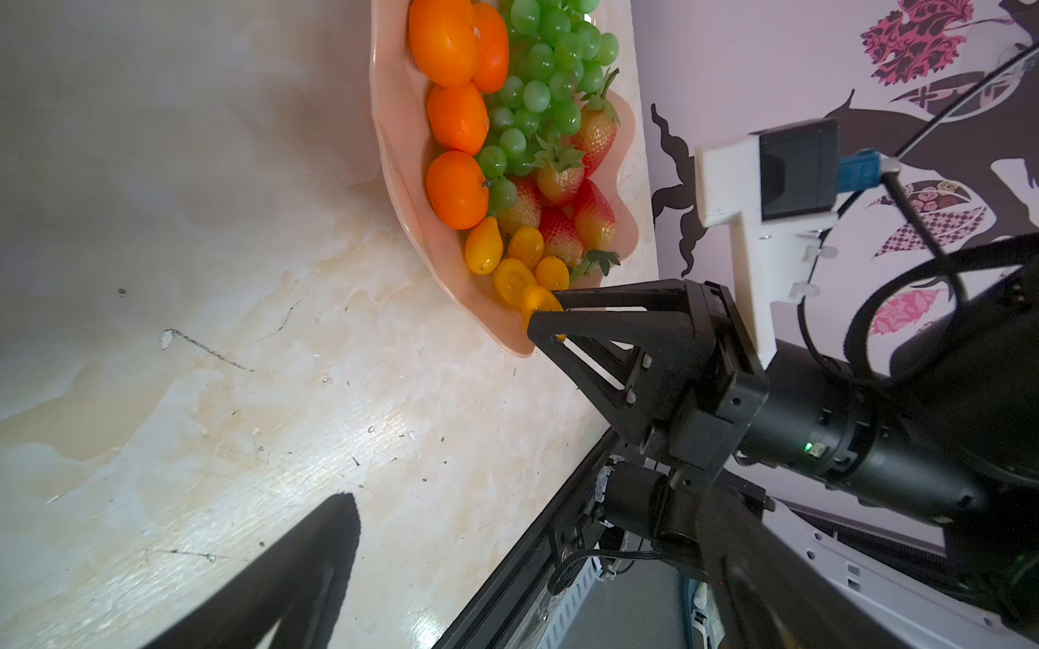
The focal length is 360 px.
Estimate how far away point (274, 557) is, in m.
0.073
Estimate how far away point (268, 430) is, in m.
0.172
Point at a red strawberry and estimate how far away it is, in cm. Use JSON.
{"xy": [557, 228], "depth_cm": 28.0}
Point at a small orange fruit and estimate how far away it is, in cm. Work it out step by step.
Pixel: (456, 183)
Edges: (431, 201), (485, 178)
Size in pixels = sqrt((485 - 431)^2 + (201 - 178)^2) = 59 px
Actual size ≈ 3.5 cm
Distance from the camera = focal length * actual size / size in pixels = 360 * 3.5 / 59 = 21.4 cm
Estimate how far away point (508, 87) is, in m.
0.240
